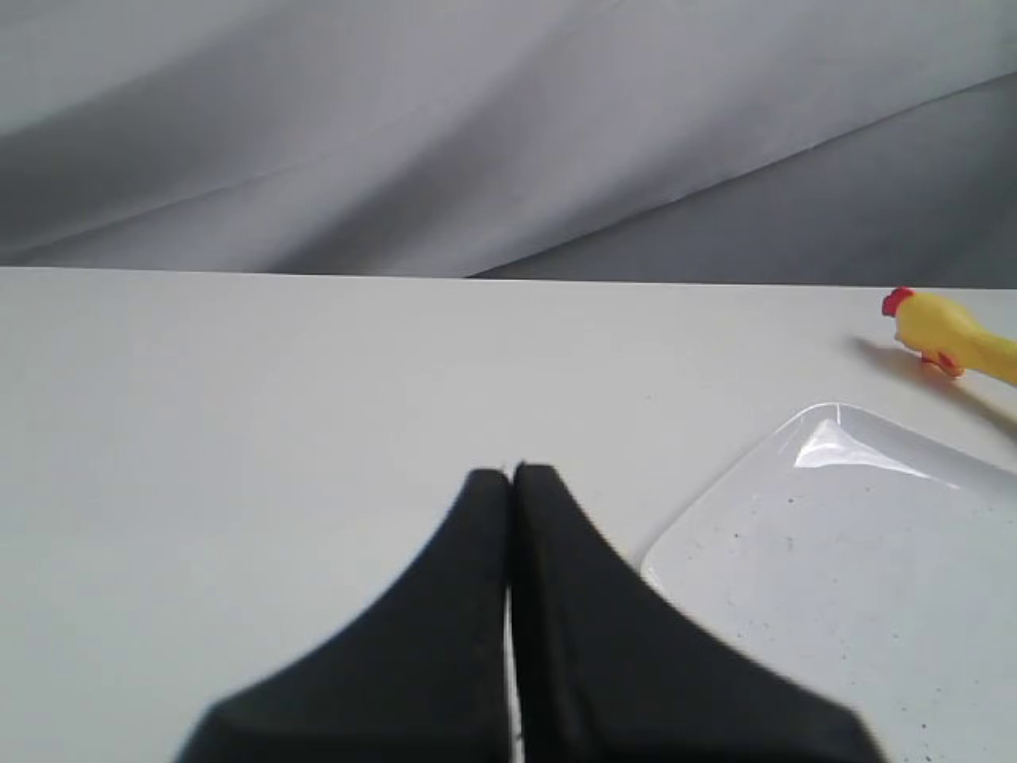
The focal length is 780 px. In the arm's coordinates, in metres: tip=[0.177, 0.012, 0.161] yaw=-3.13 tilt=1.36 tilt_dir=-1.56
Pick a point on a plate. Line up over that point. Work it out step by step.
Plate: at (747, 542)
Where the gripper would land: below the image
Error right in the image ≈ 0.130 m
Error up in the image ≈ 0.201 m
Image right, in the arm's axes = (cos(yaw), sin(yaw)) = (cos(-3.13), sin(-3.13)) = (-1.000, -0.012)
Image up, in the arm's axes = (-sin(yaw), cos(yaw)) = (0.012, -1.000)
Move = error right * image right + error up * image up = 0.130 * (-1.000, -0.012) + 0.201 * (0.012, -1.000) = (-0.128, -0.203) m
Goal = tip + move = (0.177, 0.012) + (-0.128, -0.203) = (0.049, -0.191) m
Distance to move = sqrt((-0.128)^2 + (-0.203)^2) = 0.240 m
Lined up to begin with (within 0.02 m)? 0.240 >= 0.02, so no
